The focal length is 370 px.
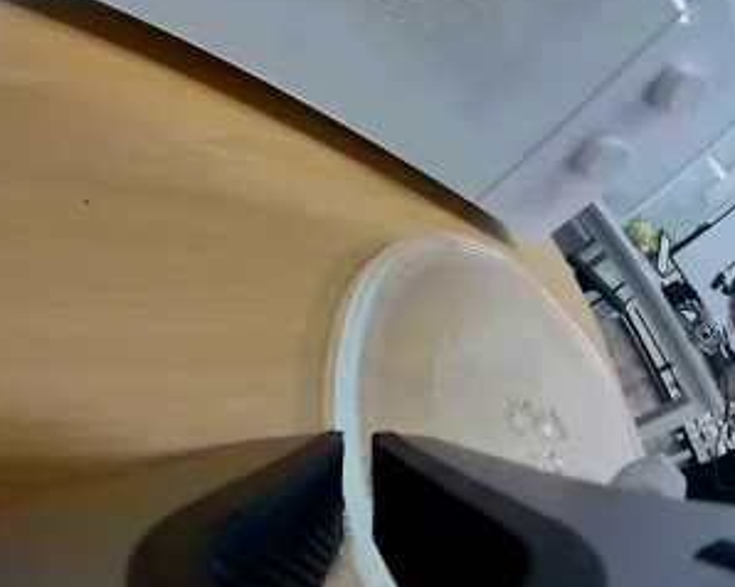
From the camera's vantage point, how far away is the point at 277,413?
0.390 feet

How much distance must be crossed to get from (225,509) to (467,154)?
0.797 feet

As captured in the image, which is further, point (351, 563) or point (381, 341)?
point (381, 341)

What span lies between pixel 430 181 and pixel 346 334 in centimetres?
19.2

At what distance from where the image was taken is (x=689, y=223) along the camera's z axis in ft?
6.687

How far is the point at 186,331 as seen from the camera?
11.2 centimetres

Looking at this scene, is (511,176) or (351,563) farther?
(511,176)

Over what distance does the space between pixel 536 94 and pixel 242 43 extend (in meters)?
0.180

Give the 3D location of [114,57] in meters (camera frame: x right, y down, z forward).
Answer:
(-0.128, -0.118, 0.143)

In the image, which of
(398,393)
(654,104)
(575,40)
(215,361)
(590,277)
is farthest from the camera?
(590,277)

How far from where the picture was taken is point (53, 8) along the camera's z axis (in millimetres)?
127

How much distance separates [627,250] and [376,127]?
1256mm

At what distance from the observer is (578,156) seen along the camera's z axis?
0.821 ft

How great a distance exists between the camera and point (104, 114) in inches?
4.98

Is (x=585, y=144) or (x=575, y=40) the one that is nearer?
(x=575, y=40)

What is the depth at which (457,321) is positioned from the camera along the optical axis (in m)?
0.202

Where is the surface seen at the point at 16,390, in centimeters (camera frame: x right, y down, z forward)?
(-8.8, 2.7, 7.1)

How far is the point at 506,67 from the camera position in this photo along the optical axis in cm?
19.1

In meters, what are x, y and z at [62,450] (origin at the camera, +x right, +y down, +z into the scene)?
(-0.075, 0.041, 0.074)

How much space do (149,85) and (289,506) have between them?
0.625ft

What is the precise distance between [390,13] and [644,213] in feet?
7.335

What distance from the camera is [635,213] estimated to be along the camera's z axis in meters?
1.728

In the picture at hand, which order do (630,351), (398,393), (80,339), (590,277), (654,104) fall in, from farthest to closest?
1. (630,351)
2. (590,277)
3. (654,104)
4. (398,393)
5. (80,339)
